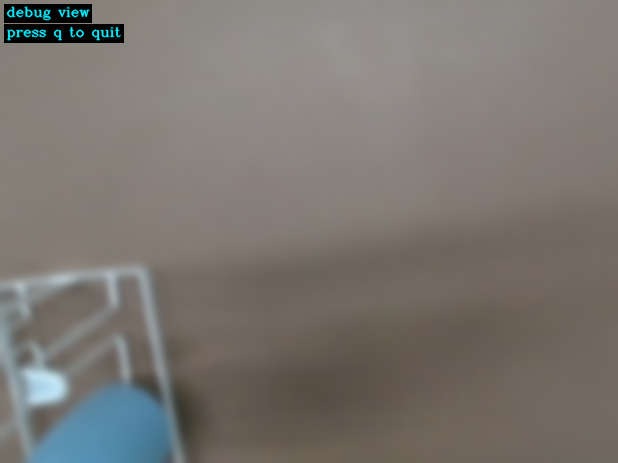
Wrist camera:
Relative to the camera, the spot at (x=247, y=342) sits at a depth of five hundred fifty-two millimetres.
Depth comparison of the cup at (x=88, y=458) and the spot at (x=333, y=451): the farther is the spot at (x=333, y=451).
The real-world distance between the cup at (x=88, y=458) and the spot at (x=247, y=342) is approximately one hundred fifty-seven millimetres.
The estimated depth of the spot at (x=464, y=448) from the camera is five hundred forty-seven millimetres.
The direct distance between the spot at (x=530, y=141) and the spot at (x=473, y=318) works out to one hundred forty-nine millimetres.
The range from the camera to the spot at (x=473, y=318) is five hundred thirty millimetres.
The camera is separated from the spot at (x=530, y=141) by five hundred four millimetres.
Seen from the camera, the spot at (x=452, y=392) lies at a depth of five hundred forty-one millimetres.
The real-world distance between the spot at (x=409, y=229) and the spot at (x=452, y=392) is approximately one hundred forty-three millimetres.
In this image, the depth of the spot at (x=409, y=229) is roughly five hundred twenty-four millimetres.
